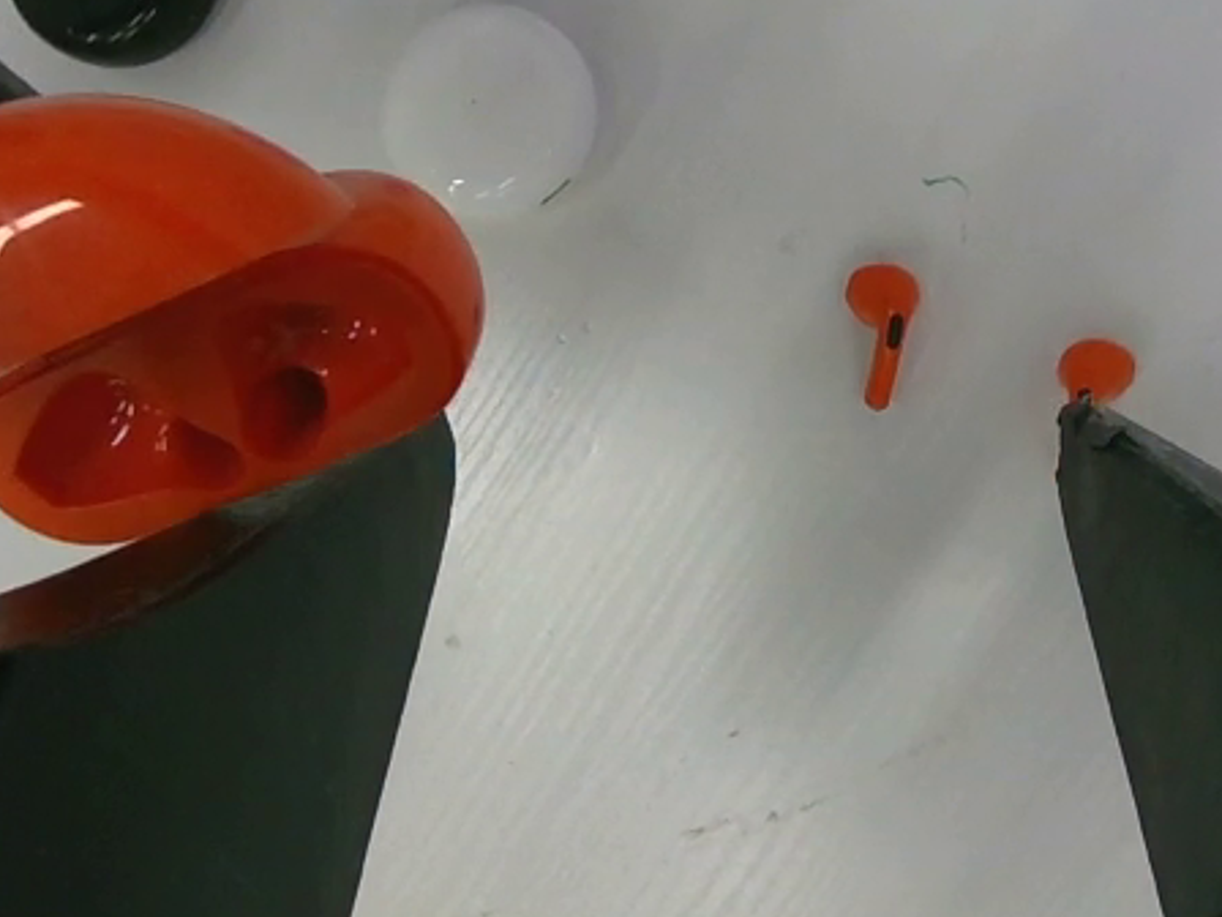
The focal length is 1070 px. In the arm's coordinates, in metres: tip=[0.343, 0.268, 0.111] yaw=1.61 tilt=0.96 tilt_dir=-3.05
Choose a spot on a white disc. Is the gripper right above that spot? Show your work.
White disc: pixel (489, 96)
Where the gripper would land: (789, 406)
Error right in the picture ≈ -0.065 m
Error up in the picture ≈ 0.069 m
Picture right, in the arm's axes = (cos(yaw), sin(yaw)) = (cos(1.61), sin(1.61)) = (-0.039, 0.999)
Picture up, in the arm's axes = (-sin(yaw), cos(yaw)) = (-0.999, -0.039)
Move = error right × picture right + error up × picture up = -0.065 × (-0.039, 0.999) + 0.069 × (-0.999, -0.039) = (-0.066, -0.068) m
Goal = tip + move = (0.343, 0.268) + (-0.066, -0.068) = (0.277, 0.200) m
Length of the move = √((-0.066)² + (-0.068)²) = 0.095 m
Lined up (within 0.02 m)? 0.095 ≥ 0.02, so no
